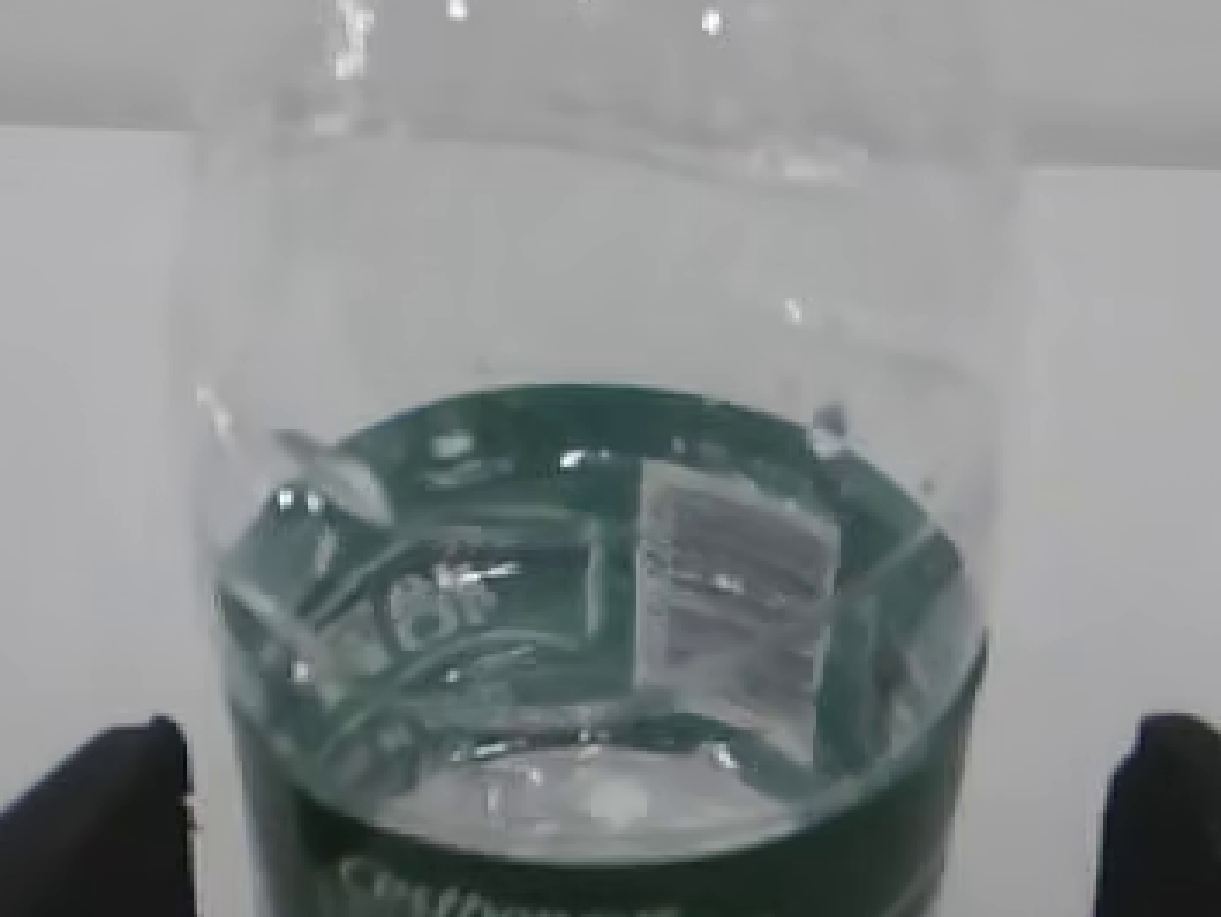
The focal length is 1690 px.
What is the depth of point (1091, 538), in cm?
26.7
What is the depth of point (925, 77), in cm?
39.4
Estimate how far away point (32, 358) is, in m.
0.30
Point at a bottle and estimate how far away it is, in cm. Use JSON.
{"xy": [596, 250], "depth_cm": 34.2}
